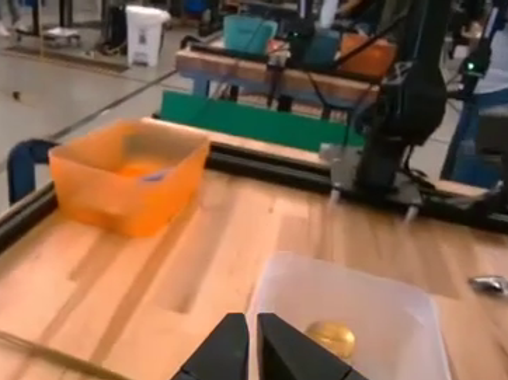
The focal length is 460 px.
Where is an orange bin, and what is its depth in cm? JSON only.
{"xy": [132, 181], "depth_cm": 44.4}
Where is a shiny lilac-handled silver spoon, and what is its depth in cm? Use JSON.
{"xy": [491, 285], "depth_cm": 49.3}
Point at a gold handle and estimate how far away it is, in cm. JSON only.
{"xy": [58, 356], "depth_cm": 32.1}
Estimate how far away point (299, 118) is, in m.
1.53
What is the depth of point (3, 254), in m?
0.42
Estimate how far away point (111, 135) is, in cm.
58.3
